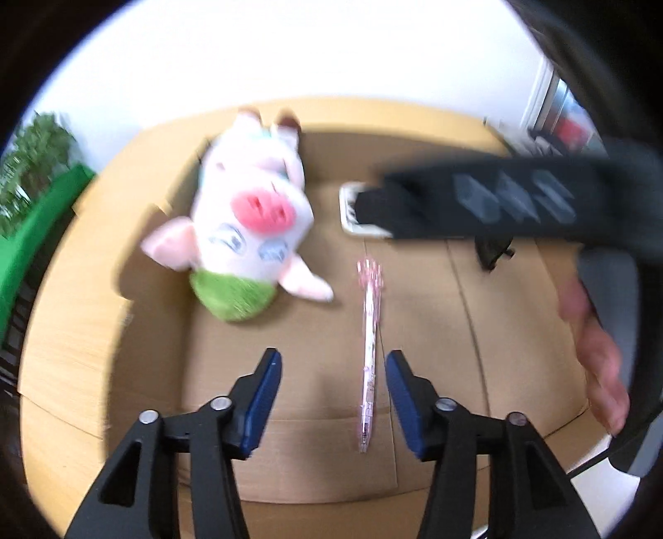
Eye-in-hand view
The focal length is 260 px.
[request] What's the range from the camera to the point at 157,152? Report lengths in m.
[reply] Somewhere near 0.424 metres.
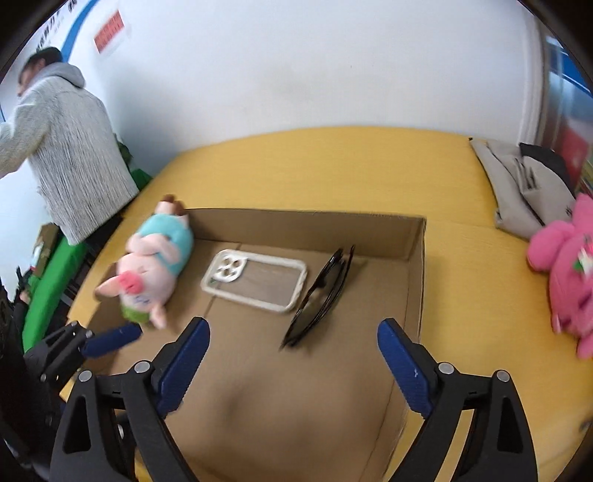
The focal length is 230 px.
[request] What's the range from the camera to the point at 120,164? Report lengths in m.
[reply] Somewhere near 0.595 metres.
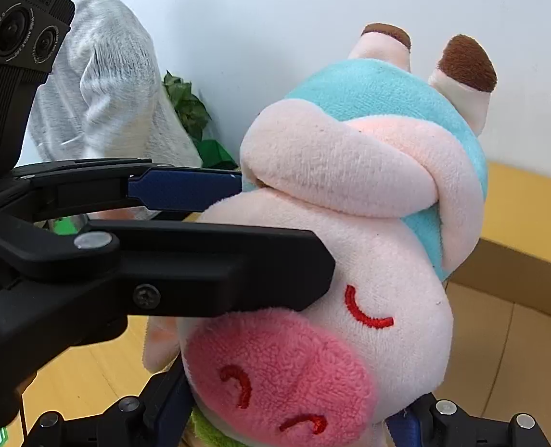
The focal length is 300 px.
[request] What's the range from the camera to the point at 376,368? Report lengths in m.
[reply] Somewhere near 0.059 metres.
